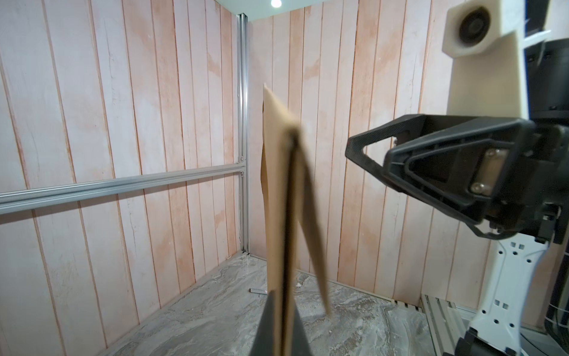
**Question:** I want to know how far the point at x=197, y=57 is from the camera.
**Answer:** 685 millimeters

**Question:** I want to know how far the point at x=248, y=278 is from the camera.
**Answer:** 728 millimeters

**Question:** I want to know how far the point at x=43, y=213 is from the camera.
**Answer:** 386 millimeters

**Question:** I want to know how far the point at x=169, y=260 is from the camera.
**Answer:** 634 millimeters

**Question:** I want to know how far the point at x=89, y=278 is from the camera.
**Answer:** 456 millimeters

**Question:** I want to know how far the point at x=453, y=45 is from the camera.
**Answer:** 161 millimeters

